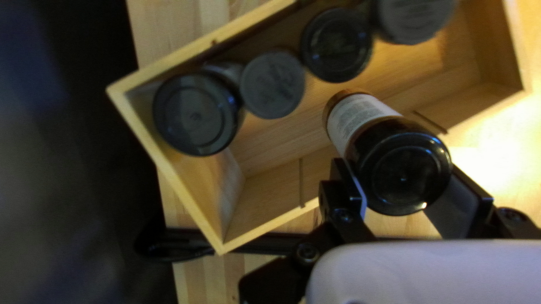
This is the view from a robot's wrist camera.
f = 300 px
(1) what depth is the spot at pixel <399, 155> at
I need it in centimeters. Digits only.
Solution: 13.2
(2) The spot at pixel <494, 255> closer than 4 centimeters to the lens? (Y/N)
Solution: N
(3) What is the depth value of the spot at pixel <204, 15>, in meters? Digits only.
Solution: 0.289
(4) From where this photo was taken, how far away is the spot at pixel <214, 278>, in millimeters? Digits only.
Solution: 412
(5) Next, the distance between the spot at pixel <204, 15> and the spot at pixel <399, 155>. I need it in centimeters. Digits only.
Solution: 24.1
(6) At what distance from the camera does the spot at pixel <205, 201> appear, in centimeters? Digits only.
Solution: 23.2
